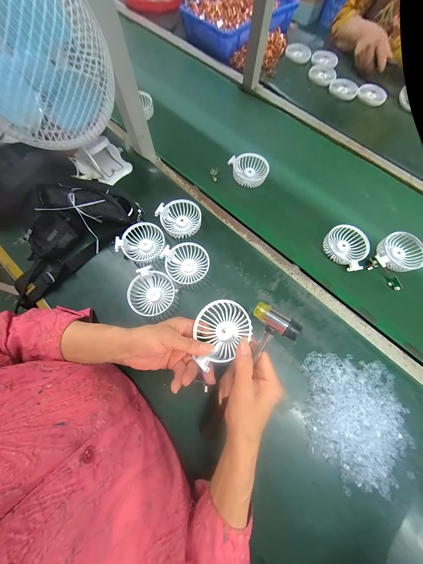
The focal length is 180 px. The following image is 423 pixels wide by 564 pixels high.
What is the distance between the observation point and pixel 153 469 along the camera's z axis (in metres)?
0.231

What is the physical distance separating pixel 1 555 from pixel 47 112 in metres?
0.471

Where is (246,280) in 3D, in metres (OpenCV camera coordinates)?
(0.075, -0.004, 0.396)

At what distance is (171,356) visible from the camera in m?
0.276

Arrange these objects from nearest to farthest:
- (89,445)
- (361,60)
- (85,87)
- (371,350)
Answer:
(89,445) → (85,87) → (371,350) → (361,60)

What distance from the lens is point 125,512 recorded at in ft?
0.605

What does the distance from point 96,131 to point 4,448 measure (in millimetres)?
477

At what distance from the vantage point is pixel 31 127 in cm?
28.4

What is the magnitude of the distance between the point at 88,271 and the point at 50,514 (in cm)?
35.6

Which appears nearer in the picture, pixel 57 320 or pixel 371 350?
pixel 57 320

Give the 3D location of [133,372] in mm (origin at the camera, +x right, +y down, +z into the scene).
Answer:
(-140, 162, 330)

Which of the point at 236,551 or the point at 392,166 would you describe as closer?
the point at 236,551

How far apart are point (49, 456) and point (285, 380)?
342 millimetres

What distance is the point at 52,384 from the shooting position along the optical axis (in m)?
0.233

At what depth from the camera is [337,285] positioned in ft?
1.312

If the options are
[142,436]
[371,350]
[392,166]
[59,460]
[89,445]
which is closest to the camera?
[59,460]

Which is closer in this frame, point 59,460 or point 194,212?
point 59,460

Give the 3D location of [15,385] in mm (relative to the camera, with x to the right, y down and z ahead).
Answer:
(-225, 119, 211)

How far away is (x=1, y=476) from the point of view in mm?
144

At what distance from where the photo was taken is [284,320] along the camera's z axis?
0.231 meters

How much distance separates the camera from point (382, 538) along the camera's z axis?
0.285 metres

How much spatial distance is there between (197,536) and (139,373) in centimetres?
21.1

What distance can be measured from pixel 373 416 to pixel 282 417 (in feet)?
0.493
